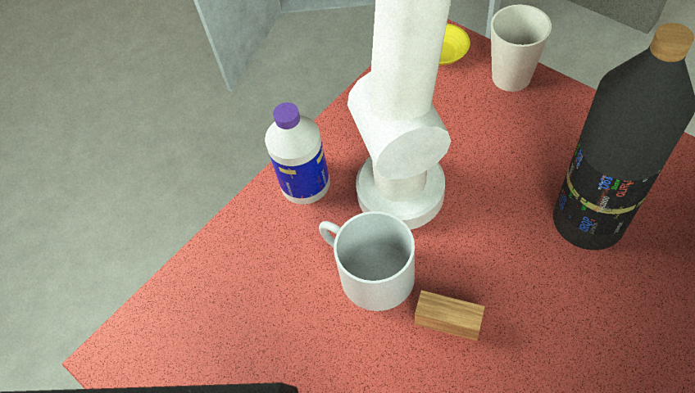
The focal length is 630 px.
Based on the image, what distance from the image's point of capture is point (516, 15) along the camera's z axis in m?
0.867

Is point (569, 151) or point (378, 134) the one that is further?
point (569, 151)

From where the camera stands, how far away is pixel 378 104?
65.0 centimetres

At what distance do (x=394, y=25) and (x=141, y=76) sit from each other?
189.8cm

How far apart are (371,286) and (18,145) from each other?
1873mm

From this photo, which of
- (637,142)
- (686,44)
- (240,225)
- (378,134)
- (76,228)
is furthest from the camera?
(76,228)

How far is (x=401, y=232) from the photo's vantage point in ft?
2.426

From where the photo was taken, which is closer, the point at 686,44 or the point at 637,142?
the point at 686,44

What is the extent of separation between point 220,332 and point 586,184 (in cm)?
45.4

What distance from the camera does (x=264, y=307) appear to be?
76.7 cm

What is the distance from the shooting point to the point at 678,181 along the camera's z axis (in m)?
0.805

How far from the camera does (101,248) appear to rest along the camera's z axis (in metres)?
1.894

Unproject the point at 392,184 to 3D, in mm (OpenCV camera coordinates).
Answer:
(55, -14, 755)

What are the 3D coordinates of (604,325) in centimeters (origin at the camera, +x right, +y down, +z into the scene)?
(29.3, 14.7, 71.6)

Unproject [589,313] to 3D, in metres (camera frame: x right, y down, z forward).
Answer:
(0.280, 0.136, 0.724)

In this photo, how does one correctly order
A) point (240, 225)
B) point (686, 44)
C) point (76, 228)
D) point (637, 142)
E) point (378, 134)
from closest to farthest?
point (686, 44), point (637, 142), point (378, 134), point (240, 225), point (76, 228)

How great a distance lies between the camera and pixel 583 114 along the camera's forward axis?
0.875m

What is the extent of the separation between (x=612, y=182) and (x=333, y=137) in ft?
1.284

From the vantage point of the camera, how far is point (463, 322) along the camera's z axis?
0.698 m

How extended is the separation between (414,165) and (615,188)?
0.693 ft

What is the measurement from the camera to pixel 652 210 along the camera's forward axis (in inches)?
30.98

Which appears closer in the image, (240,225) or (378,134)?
(378,134)

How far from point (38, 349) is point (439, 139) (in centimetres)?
151.2
